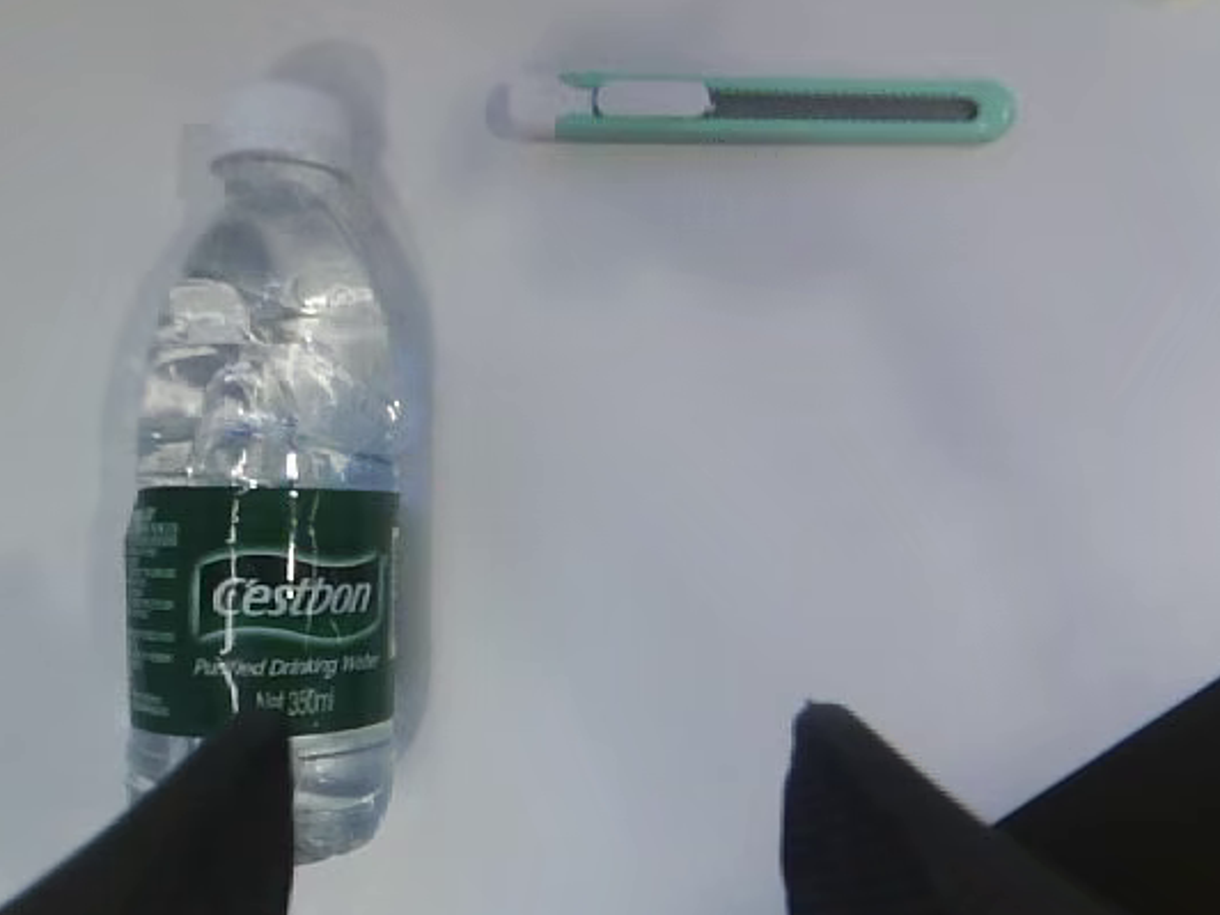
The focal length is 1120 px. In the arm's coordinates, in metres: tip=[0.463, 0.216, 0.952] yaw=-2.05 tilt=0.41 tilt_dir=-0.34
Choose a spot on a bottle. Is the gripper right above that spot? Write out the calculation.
Bottle: pixel (271, 429)
Spot straight below the gripper: (572, 633)
Offset right in the picture ≈ -0.066 m
Offset up in the picture ≈ 0.048 m
Picture right, in the arm's axes = (cos(yaw), sin(yaw)) = (cos(-2.05), sin(-2.05)) = (-0.461, -0.887)
Picture up, in the arm's axes = (-sin(yaw), cos(yaw)) = (0.887, -0.461)
Move = offset right × picture right + offset up × picture up = -0.066 × (-0.461, -0.887) + 0.048 × (0.887, -0.461) = (0.073, 0.036) m
Goal = tip + move = (0.463, 0.216) + (0.073, 0.036) = (0.536, 0.252) m
Length of the move = √(0.073² + 0.036²) = 0.081 m
Lined up (within 0.02 m)? 0.081 ≥ 0.02, so no
